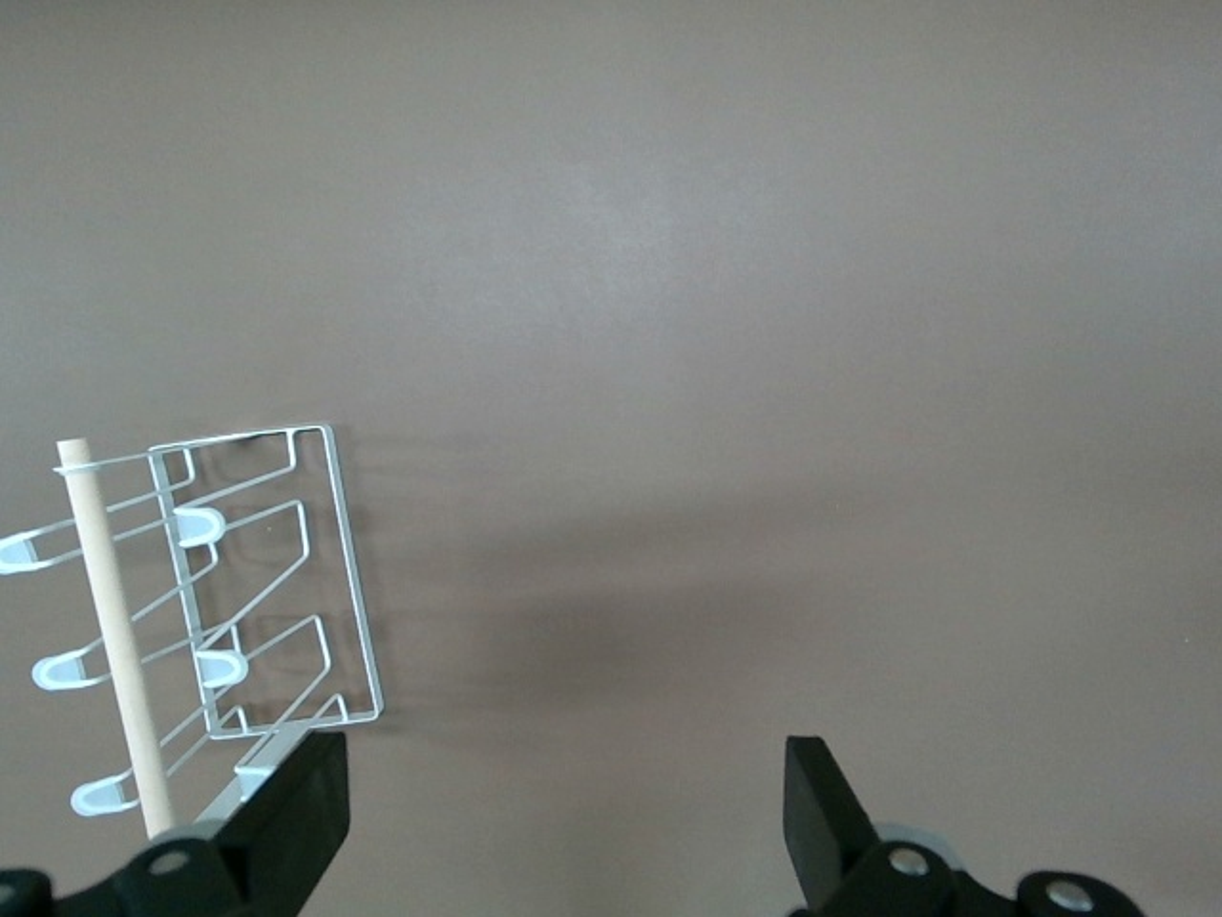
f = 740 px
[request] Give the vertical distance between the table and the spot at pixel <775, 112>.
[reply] It's 0.0 centimetres up.
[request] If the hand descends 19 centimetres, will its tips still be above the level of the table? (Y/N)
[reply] Y
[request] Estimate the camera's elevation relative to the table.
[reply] The camera is at 53.3 centimetres.
